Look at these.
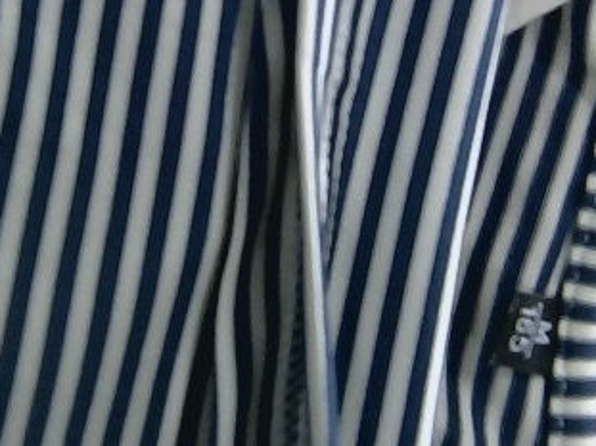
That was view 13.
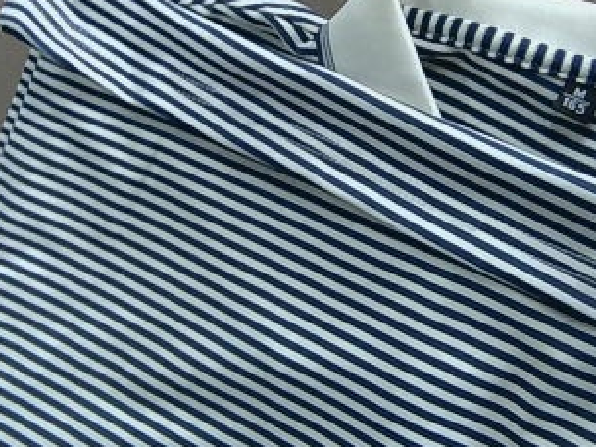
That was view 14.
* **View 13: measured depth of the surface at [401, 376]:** 14.5 cm
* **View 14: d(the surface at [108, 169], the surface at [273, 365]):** 9.9 cm
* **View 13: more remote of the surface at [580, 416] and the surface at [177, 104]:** The surface at [580, 416]
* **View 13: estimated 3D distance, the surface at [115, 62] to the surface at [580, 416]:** 10.3 cm
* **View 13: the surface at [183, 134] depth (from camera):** 13.6 cm
